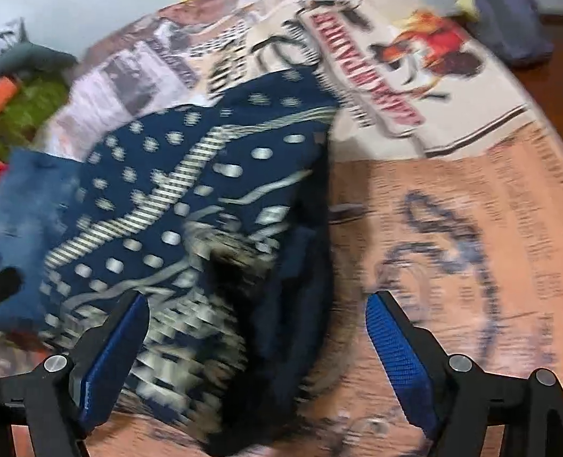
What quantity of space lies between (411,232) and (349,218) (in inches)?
1.97

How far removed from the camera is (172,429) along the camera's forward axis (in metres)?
0.182

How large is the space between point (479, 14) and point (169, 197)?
1324 mm

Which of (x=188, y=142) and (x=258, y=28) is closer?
(x=188, y=142)

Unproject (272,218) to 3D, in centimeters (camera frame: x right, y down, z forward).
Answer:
(-0.5, -0.5, 17.2)

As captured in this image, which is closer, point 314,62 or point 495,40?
point 314,62

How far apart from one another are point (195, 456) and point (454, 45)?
514 mm

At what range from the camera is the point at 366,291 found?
0.220m

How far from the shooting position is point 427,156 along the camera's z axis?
0.268m

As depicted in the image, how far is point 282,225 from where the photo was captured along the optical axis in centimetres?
17.2

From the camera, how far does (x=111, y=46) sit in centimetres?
55.5

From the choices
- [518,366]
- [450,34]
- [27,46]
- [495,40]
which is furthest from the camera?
[27,46]

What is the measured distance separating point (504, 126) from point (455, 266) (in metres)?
0.164

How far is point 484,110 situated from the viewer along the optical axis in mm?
280

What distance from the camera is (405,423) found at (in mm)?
160

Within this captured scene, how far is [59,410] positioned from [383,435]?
0.173m

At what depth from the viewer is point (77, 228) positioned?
202 millimetres

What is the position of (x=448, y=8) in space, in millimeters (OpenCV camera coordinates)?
(754, -934, 1056)

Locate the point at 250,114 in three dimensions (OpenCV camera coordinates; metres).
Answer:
(-0.019, -0.074, 0.205)

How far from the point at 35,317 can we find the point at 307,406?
26.6cm

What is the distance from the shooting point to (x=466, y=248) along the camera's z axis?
206 mm

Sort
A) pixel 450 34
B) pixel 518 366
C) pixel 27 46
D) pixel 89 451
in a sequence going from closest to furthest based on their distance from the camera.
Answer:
pixel 518 366 < pixel 89 451 < pixel 450 34 < pixel 27 46

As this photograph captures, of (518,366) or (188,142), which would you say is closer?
(518,366)
